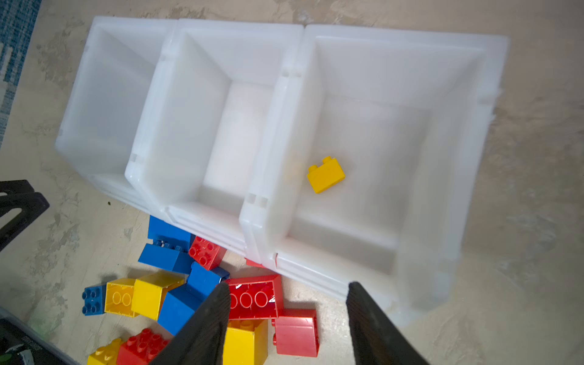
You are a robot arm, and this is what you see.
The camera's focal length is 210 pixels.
Input: To pick up the small yellow lego near x=323, y=176, how wide is it across?
Output: 0.8 in
Input: how long is the small yellow lego near x=323, y=176
A: 1.3 in
B: 0.6 in
Output: A: 1.3 in
Input: Camera-to-red lego near x=297, y=331 range?
A: 12.8 in
B: 7.6 in
C: 21.6 in
D: 36.4 in
Output: B: 7.6 in
Input: Tell me how far into the scene the blue lego near x=94, y=293 sits, measured from the camera.
A: 6.7 in
B: 10.3 in
Output: B: 10.3 in
